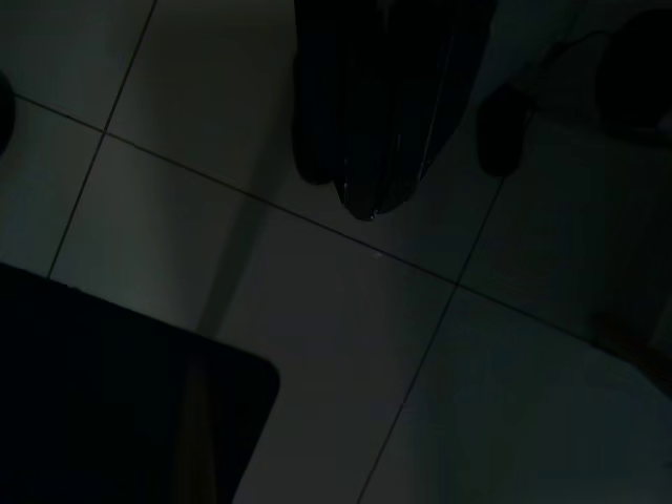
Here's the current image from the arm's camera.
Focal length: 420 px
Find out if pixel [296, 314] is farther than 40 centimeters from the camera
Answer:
Yep.
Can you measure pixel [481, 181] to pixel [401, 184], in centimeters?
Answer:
59.0 centimeters.
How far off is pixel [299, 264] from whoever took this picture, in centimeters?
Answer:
63.4 centimeters.
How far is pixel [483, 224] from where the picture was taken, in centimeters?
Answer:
64.4 centimeters.
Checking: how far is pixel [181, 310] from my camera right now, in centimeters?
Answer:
63.1 centimeters.
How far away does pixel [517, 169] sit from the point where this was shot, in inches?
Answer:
24.9 inches.
